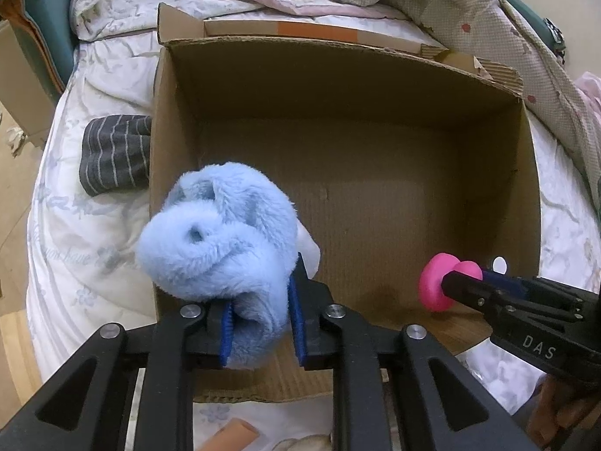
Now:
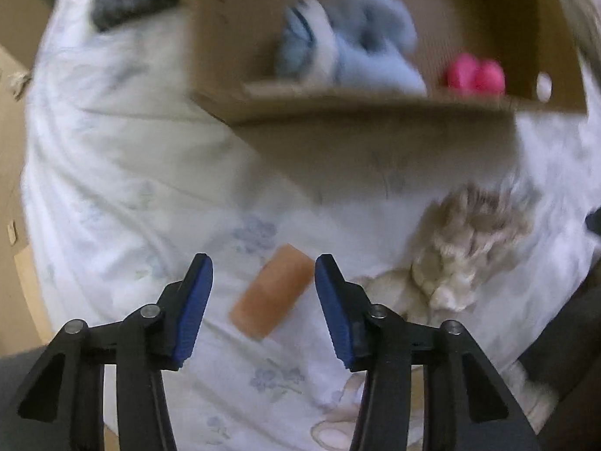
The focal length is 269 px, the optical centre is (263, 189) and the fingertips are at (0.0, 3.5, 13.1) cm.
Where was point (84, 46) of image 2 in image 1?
[76, 205]
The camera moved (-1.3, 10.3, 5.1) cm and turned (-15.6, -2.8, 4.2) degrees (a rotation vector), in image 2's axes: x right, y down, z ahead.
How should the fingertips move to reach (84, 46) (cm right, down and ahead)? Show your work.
Match in image 1: (76, 205)
Lens distortion: too large to triangulate
Depth by eye ~ 18.6 cm
Right of the camera ~ -17.0 cm
Down from the camera ~ -13.6 cm
Offset = (right, down, depth) - fingertips = (-17.0, -13.6, 18.6) - (0.0, 3.5, 13.1) = (-17.0, -17.1, 5.5) cm
Between the fingers? no
